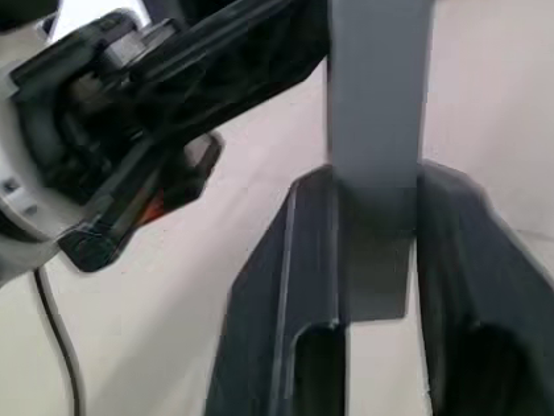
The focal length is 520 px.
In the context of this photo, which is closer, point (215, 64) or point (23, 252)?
point (215, 64)

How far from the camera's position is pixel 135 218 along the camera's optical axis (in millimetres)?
126

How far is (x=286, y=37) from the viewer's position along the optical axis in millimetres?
125

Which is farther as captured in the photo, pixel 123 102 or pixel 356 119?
pixel 123 102

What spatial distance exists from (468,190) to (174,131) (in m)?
0.089

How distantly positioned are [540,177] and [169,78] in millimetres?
216

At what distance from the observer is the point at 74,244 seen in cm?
11.5

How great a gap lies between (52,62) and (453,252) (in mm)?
123

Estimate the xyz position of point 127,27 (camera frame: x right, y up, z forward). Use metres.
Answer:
(-0.044, 0.054, 0.155)

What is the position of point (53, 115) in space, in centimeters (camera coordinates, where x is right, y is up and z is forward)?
(-6.0, 2.5, 14.4)

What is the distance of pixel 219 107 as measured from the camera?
5.51 inches

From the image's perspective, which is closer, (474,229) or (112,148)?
(474,229)

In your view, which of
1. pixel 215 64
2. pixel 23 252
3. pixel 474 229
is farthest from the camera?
pixel 23 252

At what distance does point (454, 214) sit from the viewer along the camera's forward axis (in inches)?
2.93

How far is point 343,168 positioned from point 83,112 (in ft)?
0.283

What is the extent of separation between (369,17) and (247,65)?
0.056 meters

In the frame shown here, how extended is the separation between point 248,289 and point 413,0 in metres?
0.051

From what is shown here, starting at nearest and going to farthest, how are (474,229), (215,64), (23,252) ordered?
1. (474,229)
2. (215,64)
3. (23,252)

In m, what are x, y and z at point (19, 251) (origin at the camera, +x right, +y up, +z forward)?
(-0.082, -0.013, 0.175)

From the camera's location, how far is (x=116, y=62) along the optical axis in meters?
0.144

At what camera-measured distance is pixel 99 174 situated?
14.8 cm

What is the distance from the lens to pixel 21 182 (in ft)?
0.463

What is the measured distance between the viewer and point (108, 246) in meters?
0.114
